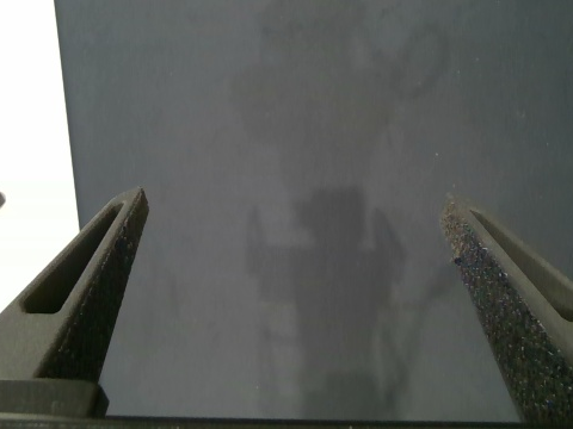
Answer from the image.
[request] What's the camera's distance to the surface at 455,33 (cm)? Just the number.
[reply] 31.4
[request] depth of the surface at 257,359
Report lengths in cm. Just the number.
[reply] 35.5
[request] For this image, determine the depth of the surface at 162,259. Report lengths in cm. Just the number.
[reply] 35.7
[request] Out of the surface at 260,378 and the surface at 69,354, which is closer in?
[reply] surface at 69,354
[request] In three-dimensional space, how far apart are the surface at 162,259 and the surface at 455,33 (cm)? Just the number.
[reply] 31.4
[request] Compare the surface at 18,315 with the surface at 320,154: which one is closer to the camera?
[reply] surface at 18,315
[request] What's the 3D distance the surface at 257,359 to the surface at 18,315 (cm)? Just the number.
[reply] 30.6
